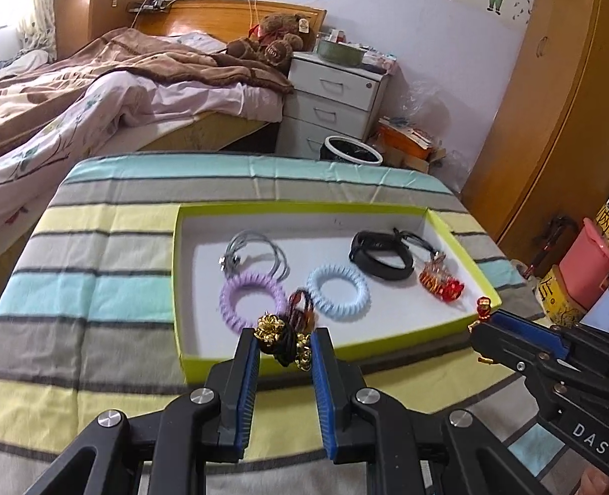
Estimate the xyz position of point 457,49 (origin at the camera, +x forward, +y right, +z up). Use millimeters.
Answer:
(1223, 822, 1045)

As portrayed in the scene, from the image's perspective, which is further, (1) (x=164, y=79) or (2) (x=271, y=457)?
(1) (x=164, y=79)

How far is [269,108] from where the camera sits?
1.180 m

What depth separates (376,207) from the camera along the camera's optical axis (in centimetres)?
32.7

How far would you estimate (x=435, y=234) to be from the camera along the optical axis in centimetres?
33.7

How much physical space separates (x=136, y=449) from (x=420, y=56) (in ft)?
5.847

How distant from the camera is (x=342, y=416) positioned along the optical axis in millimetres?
73

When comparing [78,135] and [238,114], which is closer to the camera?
[78,135]

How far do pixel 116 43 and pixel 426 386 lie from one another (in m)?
2.169

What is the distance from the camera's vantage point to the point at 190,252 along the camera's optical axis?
255 mm

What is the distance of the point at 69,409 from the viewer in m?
0.127

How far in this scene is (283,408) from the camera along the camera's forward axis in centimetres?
17.6

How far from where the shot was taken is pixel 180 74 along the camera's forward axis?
33.46 inches

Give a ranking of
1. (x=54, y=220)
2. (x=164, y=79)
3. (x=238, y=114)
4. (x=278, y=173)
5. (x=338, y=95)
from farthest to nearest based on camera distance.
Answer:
1. (x=338, y=95)
2. (x=238, y=114)
3. (x=164, y=79)
4. (x=278, y=173)
5. (x=54, y=220)

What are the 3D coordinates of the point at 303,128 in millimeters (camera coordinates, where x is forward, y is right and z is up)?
(1330, -2, 544)

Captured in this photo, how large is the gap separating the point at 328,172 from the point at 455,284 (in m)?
0.233

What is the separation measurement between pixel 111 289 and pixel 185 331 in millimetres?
74

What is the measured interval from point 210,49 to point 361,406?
1.741 meters

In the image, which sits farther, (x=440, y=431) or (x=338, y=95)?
(x=338, y=95)

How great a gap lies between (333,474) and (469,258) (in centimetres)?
24.5

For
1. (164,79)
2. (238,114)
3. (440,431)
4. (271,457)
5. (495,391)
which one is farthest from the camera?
(238,114)

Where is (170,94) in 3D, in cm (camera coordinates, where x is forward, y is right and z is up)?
(79.1, -40.1, 47.3)

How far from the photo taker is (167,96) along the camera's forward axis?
2.554 ft
